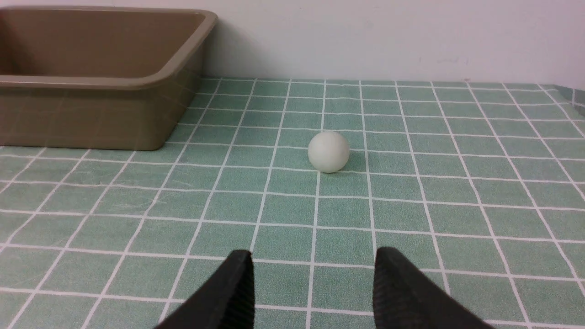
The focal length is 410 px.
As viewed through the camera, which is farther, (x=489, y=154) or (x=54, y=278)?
(x=489, y=154)

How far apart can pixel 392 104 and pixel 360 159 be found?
12.9 centimetres

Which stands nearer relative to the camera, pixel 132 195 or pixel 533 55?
pixel 132 195

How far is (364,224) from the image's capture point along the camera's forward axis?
13.65 inches

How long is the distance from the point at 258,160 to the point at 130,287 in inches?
6.89

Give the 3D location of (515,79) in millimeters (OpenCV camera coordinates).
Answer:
(285, -123, 555)

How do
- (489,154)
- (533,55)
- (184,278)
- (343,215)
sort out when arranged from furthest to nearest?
1. (533,55)
2. (489,154)
3. (343,215)
4. (184,278)

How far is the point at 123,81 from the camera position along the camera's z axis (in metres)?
0.37

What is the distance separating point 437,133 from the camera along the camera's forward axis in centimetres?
46.2

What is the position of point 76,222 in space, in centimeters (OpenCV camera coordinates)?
(-18.8, 4.3, 34.9)

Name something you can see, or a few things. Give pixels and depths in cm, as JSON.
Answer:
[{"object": "ball", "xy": [328, 151], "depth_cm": 38.9}, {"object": "box", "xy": [91, 82], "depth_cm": 36.5}]

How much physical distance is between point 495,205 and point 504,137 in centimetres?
12.1

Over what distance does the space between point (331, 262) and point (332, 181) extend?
100mm

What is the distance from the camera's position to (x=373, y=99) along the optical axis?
1.729 ft

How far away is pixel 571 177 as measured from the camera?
39.7cm

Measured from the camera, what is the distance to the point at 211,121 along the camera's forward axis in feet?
1.59

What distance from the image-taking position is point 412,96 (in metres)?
0.53

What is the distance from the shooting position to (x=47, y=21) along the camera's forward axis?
520 mm
